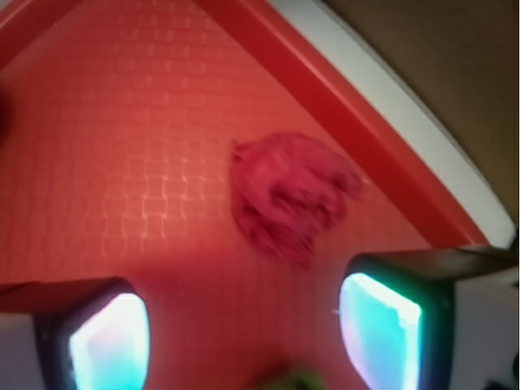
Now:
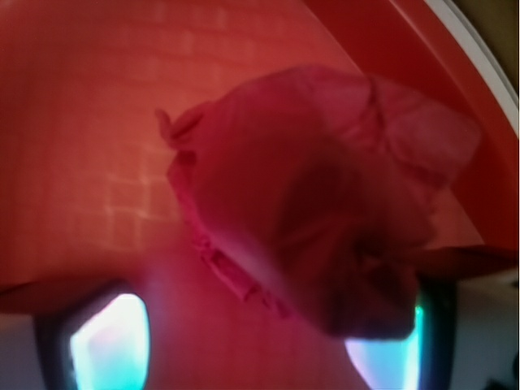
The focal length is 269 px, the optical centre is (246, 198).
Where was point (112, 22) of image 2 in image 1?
[122, 53]
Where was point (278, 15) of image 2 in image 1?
[218, 40]
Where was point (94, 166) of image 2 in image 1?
[119, 133]
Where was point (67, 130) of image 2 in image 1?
[102, 115]
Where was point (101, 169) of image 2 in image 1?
[123, 134]
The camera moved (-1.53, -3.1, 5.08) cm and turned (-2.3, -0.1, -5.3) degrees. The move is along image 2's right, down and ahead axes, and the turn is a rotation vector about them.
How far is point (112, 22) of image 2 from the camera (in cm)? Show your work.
In image 1: (122, 53)
Lens distortion: too large to triangulate
Estimated depth ≈ 6.8 cm
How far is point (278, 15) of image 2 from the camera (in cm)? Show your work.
In image 1: (218, 40)
Lens distortion: too large to triangulate
Estimated depth ≈ 7.5 cm
